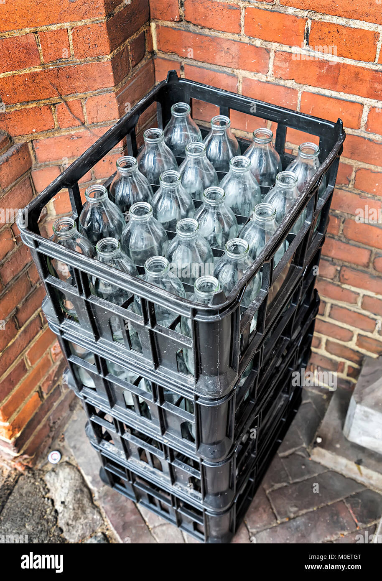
Q: What's farther from the viewpoint: the weathered brick near (212, 49) or the empty glass milk bottle near (108, 288)? Answer in a sentence.
A: The weathered brick is the farther one.
Q: what is distance of the point at (79, 16) to the camera
Answer in a sentence.
A: Its depth is about 4.5 feet.
Q: Let me know the depth of the point at (225, 232). Answer in a sentence.
A: I'd say 4.4 feet.
